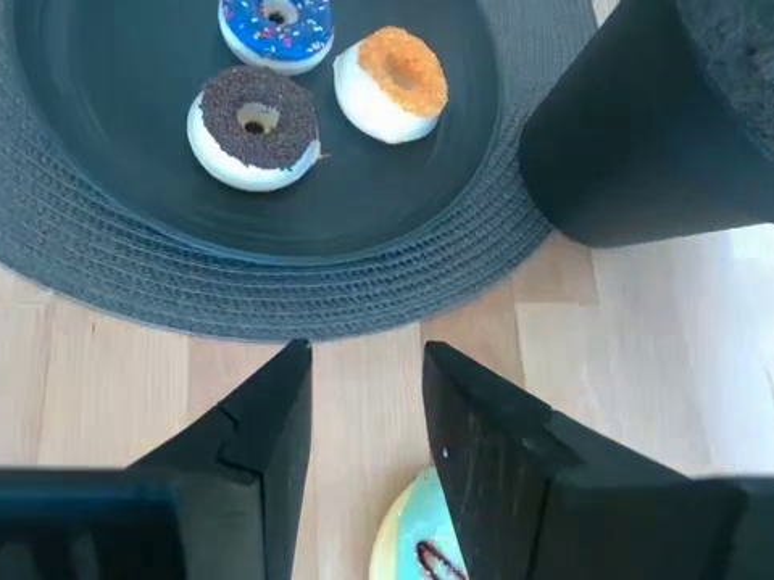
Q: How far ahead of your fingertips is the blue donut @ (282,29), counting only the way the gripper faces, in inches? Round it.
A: 6 in
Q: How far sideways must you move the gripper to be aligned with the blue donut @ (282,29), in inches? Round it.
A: 1 in to the left
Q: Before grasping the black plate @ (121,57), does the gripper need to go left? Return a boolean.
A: True
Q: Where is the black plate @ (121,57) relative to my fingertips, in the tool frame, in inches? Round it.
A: 4 in to the left, then 3 in up, then 5 in forward
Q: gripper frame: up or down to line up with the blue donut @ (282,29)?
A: Up
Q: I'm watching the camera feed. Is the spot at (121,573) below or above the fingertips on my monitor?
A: Below
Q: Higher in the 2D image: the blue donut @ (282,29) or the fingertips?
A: The blue donut @ (282,29)
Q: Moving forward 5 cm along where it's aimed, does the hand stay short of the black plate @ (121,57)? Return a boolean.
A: True
